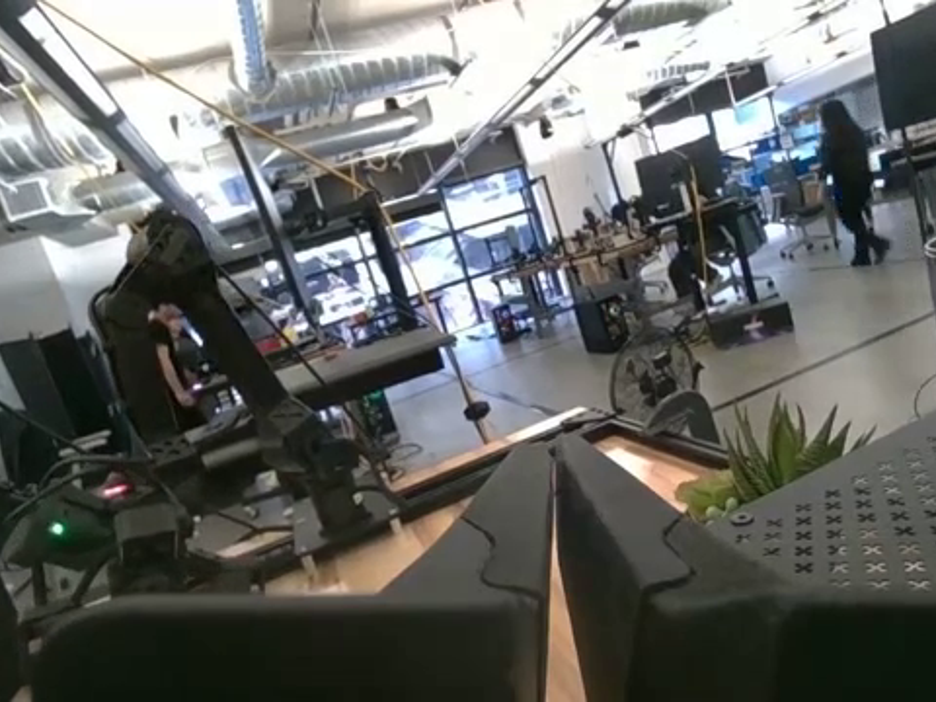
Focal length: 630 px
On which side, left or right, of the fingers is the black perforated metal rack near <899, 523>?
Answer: Right.
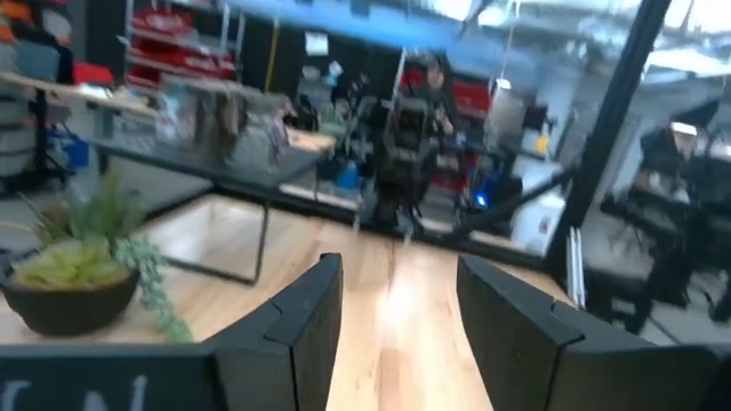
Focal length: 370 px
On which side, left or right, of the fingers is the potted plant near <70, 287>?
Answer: Left.
